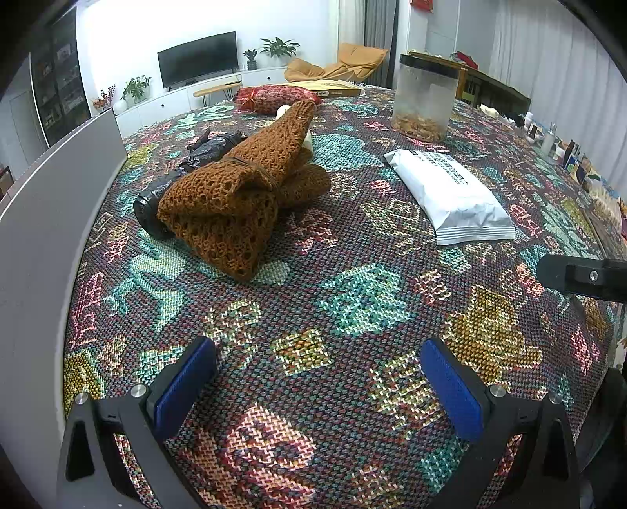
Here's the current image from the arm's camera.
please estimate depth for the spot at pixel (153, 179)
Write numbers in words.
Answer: Nine inches
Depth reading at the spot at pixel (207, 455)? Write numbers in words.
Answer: Three inches
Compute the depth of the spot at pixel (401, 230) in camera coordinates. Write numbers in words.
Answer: Six inches
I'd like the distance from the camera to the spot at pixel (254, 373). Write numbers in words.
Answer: Four inches
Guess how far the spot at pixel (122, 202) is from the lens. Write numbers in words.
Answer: Eight inches
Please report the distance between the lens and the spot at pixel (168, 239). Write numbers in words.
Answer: Six inches
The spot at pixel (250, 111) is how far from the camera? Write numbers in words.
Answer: Thirteen inches
